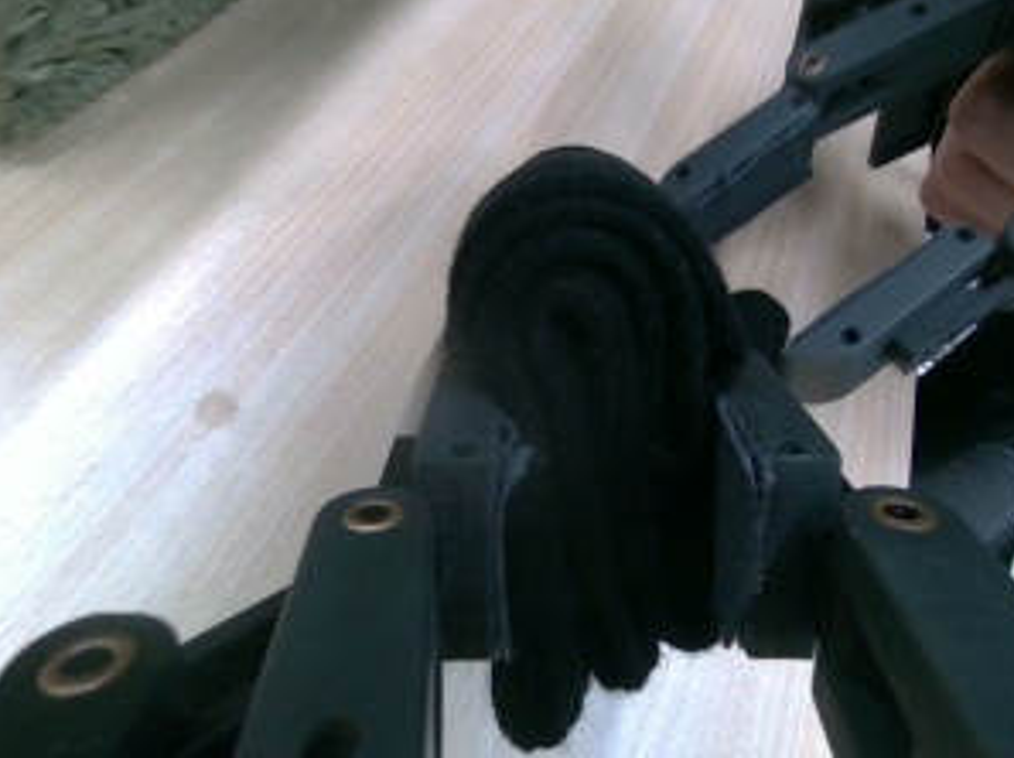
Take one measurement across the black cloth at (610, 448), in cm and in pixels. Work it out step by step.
Actual size: about 6.4 cm
Opposite edges: (573, 147), (640, 683)
Apparent size = sqrt((640 - 573)^2 + (683 - 147)^2) = 540 px
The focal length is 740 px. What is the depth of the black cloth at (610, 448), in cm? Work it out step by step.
Distance from the camera = focal length * actual size / apparent size = 740 * 6.4 / 540 = 8.8 cm
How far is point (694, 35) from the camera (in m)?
0.242
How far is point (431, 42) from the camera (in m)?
0.180
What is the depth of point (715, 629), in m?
0.086
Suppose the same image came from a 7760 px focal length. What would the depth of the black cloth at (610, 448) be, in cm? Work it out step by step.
Distance from the camera = focal length * actual size / apparent size = 7760 * 6.4 / 540 = 92.0 cm
